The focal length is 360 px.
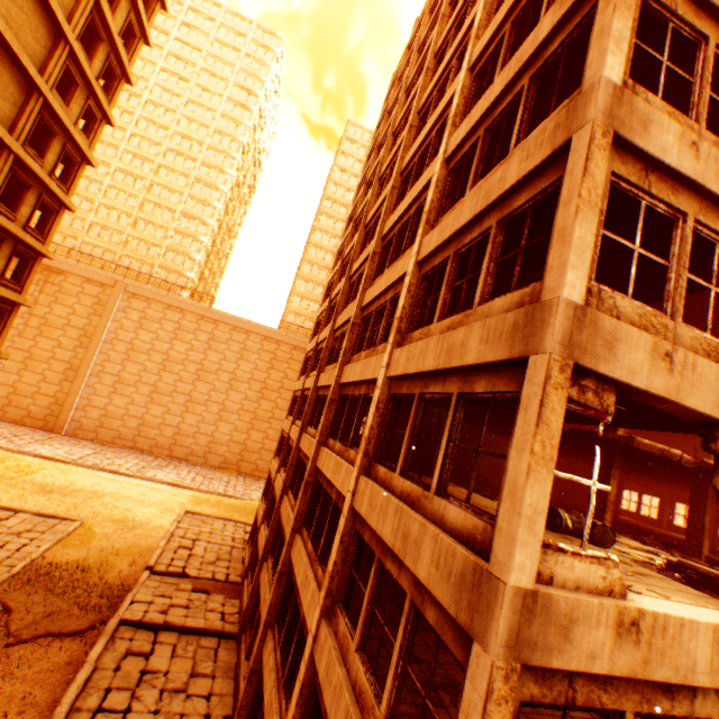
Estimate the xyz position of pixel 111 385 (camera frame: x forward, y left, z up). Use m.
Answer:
(41.59, 28.66, -3.05)

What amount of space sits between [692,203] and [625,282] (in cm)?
329

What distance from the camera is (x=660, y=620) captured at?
12.8 feet

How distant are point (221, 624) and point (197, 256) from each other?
50275 mm

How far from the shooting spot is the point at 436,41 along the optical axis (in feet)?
52.7

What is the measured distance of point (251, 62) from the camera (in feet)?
196

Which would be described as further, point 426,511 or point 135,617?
point 135,617

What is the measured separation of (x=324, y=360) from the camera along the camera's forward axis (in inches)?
722

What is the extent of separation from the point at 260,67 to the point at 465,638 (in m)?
78.4

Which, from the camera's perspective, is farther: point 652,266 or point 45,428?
point 45,428

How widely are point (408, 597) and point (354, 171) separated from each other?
68.3 metres

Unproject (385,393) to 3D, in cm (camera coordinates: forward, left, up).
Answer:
(849, -62, -81)

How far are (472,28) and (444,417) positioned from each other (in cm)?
1330

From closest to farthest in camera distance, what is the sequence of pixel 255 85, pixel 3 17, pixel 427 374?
pixel 427 374
pixel 3 17
pixel 255 85

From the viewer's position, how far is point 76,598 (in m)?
16.3

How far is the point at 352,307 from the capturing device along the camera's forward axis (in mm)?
15594

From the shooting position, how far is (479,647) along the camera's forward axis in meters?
3.51

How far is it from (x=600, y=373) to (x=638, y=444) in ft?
30.6

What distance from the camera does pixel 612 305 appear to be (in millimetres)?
4328

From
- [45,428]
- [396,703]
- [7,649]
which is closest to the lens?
[396,703]

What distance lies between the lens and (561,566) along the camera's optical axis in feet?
12.4

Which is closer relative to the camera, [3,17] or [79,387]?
[3,17]

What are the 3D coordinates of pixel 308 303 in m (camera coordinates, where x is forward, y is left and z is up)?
(58.62, 8.34, 9.07)
